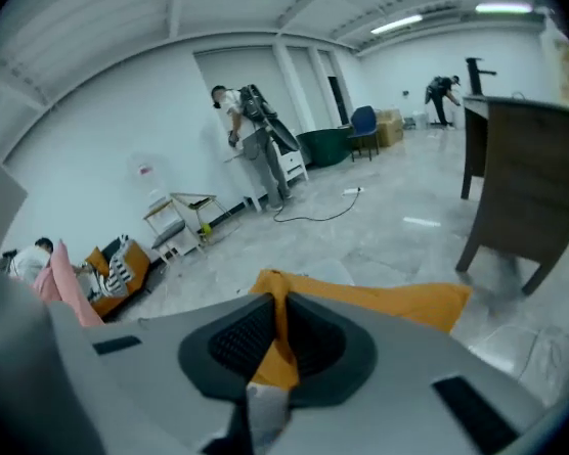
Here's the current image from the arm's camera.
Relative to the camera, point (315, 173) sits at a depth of 2.35 m.
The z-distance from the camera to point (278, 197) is 1.77 m.
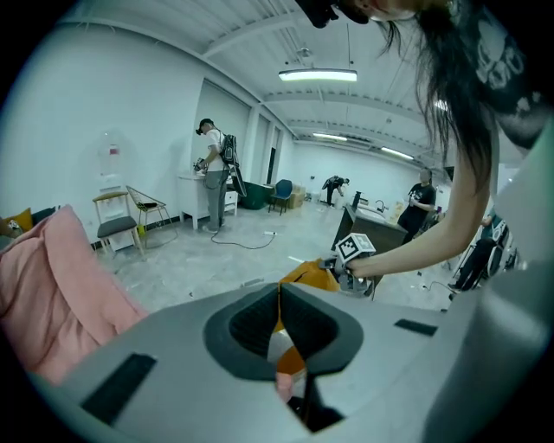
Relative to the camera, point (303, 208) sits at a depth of 3.75 m.
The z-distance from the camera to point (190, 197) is 1.64 m.
